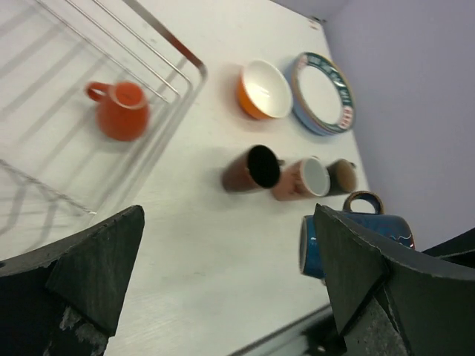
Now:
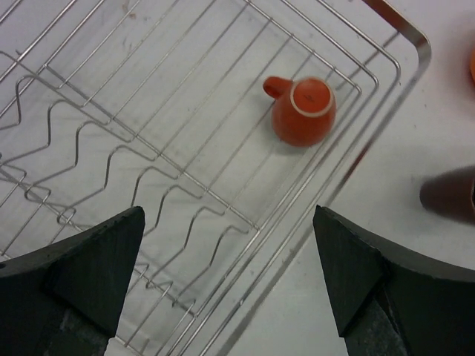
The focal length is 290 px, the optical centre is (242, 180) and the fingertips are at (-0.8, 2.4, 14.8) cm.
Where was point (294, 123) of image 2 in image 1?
[118, 118]
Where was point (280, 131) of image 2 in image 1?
[106, 128]
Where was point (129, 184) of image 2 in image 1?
out of view
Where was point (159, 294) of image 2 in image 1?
out of view
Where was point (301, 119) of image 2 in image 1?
[124, 112]
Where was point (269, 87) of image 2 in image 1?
[91, 90]
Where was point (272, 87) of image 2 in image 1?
[94, 91]
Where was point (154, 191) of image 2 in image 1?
out of view
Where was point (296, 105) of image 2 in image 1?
[117, 101]
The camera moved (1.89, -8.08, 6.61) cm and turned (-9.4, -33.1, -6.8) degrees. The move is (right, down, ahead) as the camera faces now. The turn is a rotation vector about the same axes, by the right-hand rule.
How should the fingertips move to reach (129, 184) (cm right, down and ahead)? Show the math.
Match in image 1: out of view, so can't triangulate
Depth ≈ 31.3 cm
Right of the camera = (x − centre x) × depth / focal length = (129 − 242) × 31.3 / 290 = -12.2 cm
Down from the camera = (y − centre y) × depth / focal length = (184 − 180) × 31.3 / 290 = 0.4 cm
From the fingertips = (right, down, depth) − fingertips = (-12.2, 0.4, 31.3) − (-0.8, 2.4, 14.8) = (-11.4, -2.0, 16.5) cm
Between the fingers? no
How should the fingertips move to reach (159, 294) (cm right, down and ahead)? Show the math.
Match in image 1: out of view, so can't triangulate
Depth ≈ 30.8 cm
Right of the camera ≈ -8.9 cm
Down from the camera ≈ 12.3 cm
From the fingertips = (right, down, depth) − fingertips = (-8.9, 12.3, 30.8) − (-0.8, 2.4, 14.8) = (-8.1, 9.9, 16.0) cm
Between the fingers? no
